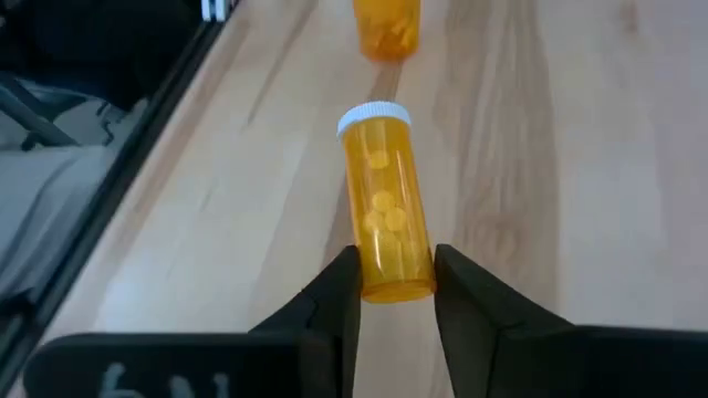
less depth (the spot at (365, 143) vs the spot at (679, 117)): spot at (365, 143)
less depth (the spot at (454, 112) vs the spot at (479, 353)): spot at (479, 353)
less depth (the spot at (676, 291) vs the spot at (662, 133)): spot at (676, 291)
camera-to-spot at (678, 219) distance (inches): 6.2
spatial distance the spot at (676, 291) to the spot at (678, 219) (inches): 1.3
